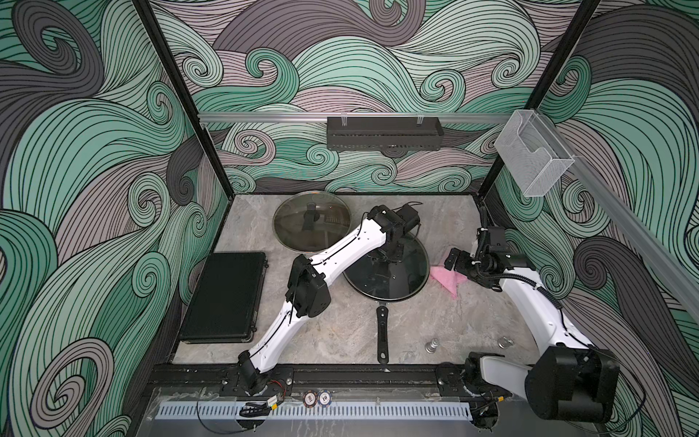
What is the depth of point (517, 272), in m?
0.546
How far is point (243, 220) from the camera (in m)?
1.138
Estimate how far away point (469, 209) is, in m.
1.186
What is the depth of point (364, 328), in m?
0.850
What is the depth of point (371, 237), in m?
0.605
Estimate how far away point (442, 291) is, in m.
0.931
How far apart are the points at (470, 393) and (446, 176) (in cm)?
83.6
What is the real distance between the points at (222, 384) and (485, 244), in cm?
80.1
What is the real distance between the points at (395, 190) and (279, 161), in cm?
55.0
